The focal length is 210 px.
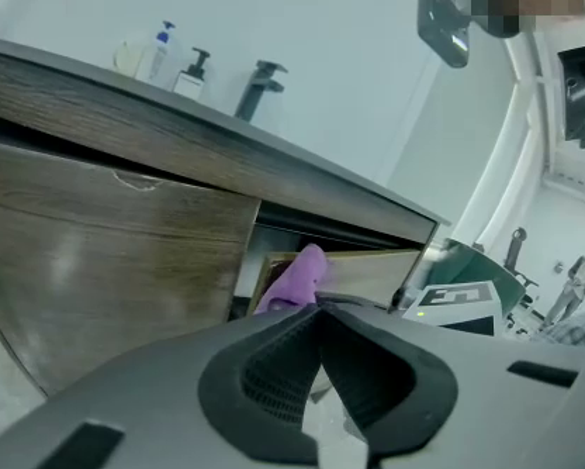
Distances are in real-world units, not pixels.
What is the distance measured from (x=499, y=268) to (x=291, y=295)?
4.987 feet

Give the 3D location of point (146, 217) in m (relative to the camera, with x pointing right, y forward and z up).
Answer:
(-0.149, 0.198, 0.013)

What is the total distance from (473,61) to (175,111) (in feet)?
6.311

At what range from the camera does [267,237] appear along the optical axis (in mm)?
288

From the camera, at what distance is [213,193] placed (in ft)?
0.698

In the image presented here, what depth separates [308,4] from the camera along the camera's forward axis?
43.1cm

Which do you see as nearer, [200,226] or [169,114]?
[169,114]

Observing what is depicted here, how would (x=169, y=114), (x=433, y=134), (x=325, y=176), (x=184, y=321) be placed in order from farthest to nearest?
1. (x=433, y=134)
2. (x=184, y=321)
3. (x=325, y=176)
4. (x=169, y=114)

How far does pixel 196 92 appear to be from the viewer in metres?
0.460

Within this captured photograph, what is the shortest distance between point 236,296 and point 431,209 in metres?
1.670

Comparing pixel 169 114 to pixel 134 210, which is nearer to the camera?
pixel 169 114

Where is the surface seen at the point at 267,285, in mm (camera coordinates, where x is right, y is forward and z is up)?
(-29, 248, -59)

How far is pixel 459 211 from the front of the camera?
1711mm

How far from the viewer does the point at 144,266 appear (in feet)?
0.733

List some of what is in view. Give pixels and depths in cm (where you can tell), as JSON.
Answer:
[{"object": "wooden sink cabinet", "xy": [94, 247]}, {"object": "purple cloth", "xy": [296, 279], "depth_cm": 21.1}]

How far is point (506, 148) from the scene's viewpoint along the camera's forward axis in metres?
1.530

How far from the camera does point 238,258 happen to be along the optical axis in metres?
0.267

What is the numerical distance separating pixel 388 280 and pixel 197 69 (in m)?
0.705
